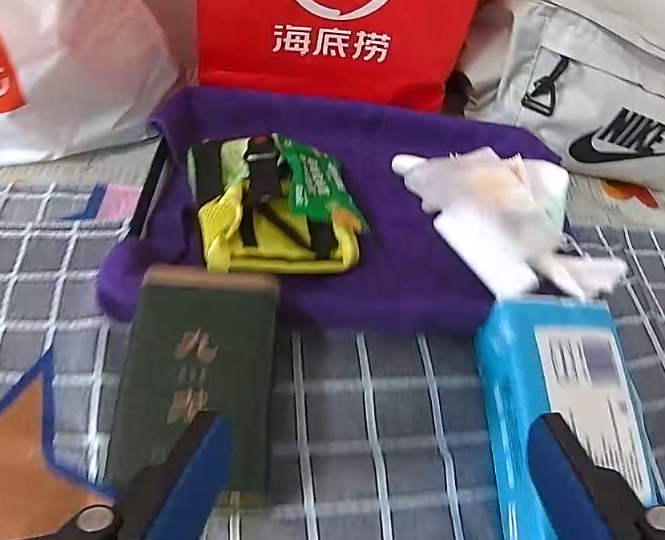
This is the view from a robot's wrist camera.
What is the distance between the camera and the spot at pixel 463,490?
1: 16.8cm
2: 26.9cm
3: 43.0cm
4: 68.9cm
2
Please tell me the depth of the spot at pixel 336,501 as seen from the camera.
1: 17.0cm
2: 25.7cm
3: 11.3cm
2
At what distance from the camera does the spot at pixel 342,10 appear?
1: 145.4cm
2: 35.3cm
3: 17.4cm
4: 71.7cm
2
